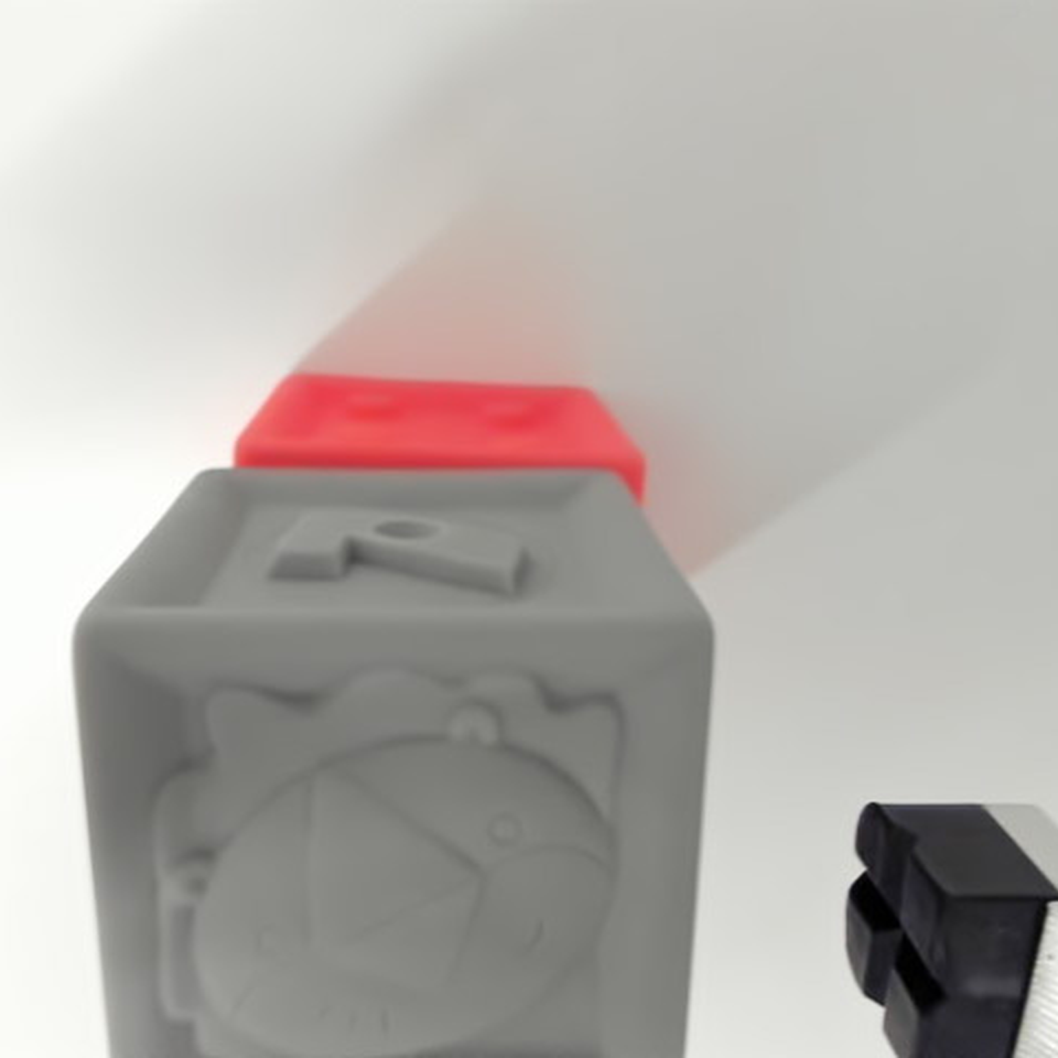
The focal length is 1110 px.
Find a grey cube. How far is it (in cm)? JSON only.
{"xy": [395, 710], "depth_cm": 9.7}
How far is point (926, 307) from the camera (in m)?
0.191
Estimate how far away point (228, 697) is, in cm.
9.7
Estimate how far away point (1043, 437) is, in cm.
19.7
